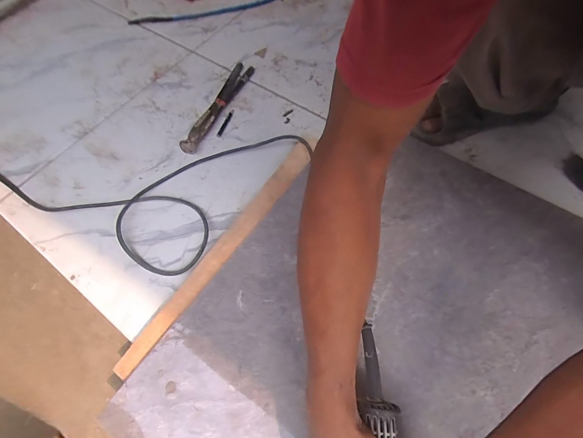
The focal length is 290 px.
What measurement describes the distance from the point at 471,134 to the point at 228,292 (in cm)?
50.5

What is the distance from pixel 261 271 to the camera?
415mm

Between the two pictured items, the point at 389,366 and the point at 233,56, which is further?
the point at 233,56

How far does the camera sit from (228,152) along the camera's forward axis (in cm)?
53.0

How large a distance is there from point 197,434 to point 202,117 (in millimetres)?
508

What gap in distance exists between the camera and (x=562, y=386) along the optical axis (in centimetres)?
22.9

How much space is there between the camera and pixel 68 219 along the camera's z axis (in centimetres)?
48.8

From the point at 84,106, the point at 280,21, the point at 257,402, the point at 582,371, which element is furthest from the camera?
the point at 280,21

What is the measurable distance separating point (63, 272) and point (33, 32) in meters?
0.657

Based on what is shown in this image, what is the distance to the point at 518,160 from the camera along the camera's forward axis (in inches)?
19.88

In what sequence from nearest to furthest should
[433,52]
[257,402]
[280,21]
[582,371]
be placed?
[433,52], [582,371], [257,402], [280,21]

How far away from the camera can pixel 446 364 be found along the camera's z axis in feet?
1.156

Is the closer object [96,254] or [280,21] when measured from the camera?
[96,254]

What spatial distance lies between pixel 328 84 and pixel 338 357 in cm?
53.9

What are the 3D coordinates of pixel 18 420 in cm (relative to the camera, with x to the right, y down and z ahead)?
(-43.4, 31.9, 45.6)

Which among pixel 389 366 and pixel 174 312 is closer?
pixel 389 366

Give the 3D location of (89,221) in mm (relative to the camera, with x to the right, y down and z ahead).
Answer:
(-343, 5, 488)

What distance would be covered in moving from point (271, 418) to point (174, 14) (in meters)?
0.888

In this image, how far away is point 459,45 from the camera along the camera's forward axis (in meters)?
0.183

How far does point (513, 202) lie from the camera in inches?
17.35

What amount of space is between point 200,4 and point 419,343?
0.900m

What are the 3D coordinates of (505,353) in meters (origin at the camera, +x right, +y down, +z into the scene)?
(0.264, 0.166, 0.355)

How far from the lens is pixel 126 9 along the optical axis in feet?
2.418
